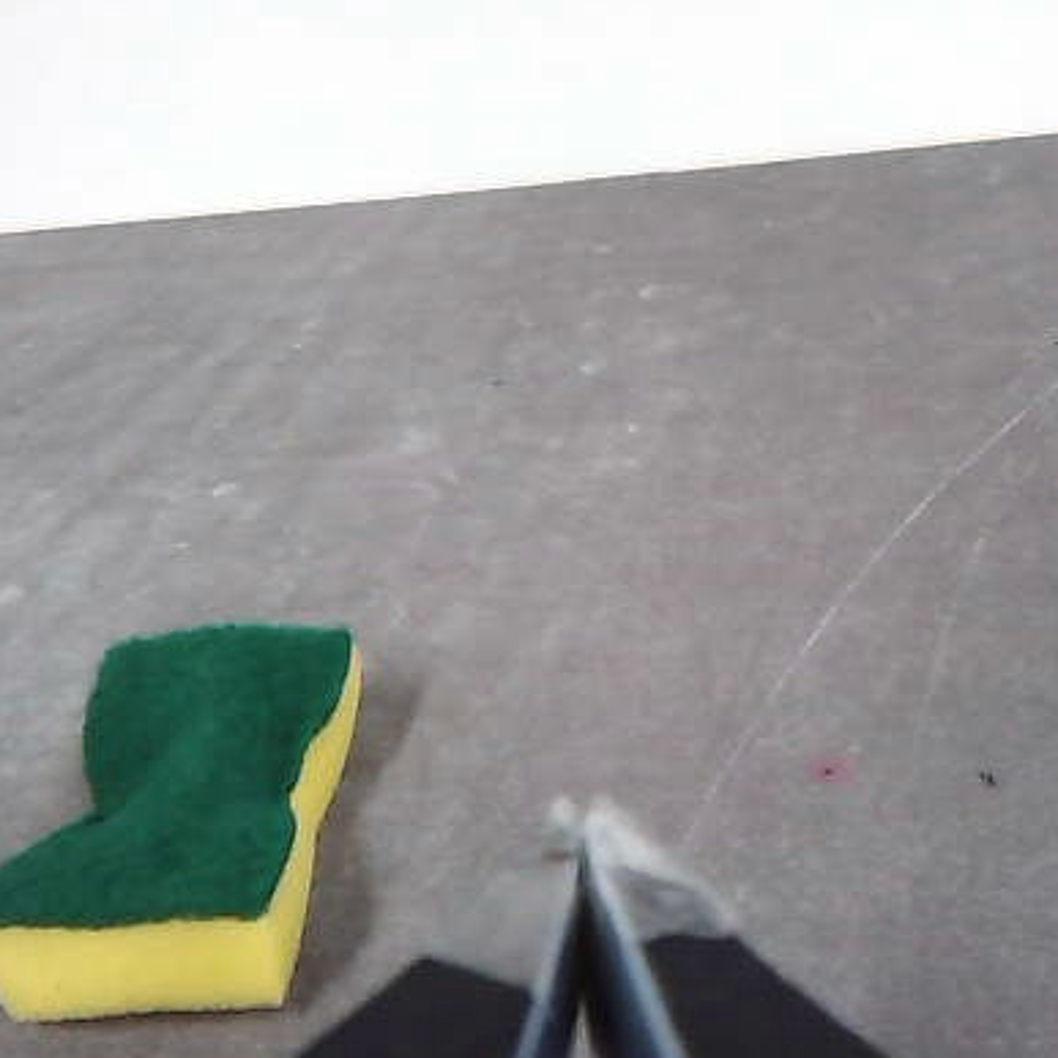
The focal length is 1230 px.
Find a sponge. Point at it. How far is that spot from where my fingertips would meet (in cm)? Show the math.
Where the fingertips would meet: pixel (583, 841), depth ≈ 13.4 cm
Sponge: pixel (165, 906), depth ≈ 25.4 cm
Forward = object depth - fingertip depth = 25.4 - 13.4 = 12.0 cm
Right of the fingertips ≈ -8.6 cm
Down from the fingertips ≈ 3.6 cm
Distance = sqrt(forward^2 + right^2 + down^2) = sqrt(12.0^2 + (-8.6)^2 + 3.6^2) = 15.2 cm
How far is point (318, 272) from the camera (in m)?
0.69
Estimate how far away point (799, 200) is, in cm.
68.2
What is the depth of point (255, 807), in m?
0.28
